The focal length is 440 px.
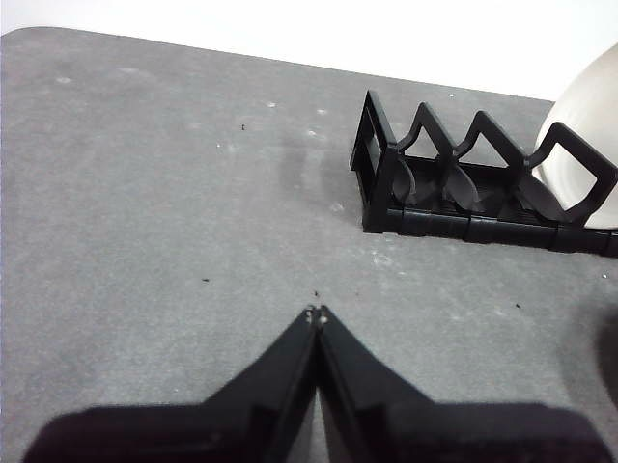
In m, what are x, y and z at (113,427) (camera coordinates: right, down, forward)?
(-0.025, 0.024, 0.053)

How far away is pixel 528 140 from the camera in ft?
1.924

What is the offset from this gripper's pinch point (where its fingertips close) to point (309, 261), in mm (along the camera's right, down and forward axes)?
(-6, -8, 195)

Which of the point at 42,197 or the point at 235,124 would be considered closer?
the point at 42,197

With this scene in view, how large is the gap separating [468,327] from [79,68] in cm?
52.8

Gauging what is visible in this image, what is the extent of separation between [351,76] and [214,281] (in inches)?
19.62

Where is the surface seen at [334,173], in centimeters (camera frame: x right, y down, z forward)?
(1.8, -5.8, 42.8)

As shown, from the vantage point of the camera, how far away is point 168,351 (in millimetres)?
240

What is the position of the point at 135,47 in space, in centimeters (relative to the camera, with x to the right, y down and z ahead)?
(-25.8, -26.4, 63.0)

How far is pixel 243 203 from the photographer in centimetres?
36.3

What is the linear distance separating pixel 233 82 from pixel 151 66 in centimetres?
11.0

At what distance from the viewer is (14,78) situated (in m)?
0.481

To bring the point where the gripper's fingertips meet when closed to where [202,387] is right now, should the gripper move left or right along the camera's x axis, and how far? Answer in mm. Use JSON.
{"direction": "left", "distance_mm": 60}

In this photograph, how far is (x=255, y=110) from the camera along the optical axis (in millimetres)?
519

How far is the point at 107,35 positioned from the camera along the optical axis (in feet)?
2.151

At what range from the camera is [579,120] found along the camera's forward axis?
44.4 centimetres

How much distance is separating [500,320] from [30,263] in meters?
0.307

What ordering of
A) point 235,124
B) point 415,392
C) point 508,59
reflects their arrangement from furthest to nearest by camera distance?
point 508,59, point 235,124, point 415,392

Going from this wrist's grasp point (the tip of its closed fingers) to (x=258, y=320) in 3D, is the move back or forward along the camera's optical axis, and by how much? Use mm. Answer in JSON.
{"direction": "forward", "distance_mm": 144}

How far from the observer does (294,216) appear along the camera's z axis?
0.359 metres

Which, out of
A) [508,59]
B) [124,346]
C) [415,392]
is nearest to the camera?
[415,392]

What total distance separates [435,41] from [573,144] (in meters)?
0.366

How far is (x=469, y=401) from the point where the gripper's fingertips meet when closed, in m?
0.162

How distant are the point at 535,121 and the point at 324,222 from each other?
1.499 feet

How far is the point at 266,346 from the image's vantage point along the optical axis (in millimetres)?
252

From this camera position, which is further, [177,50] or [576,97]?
[177,50]

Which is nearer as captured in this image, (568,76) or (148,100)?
(148,100)
